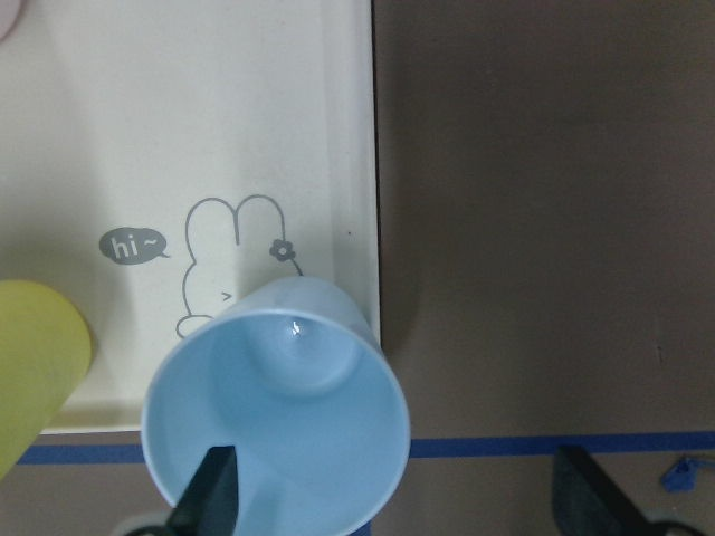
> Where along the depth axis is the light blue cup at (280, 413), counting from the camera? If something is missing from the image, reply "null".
Its depth is about 215 millimetres.
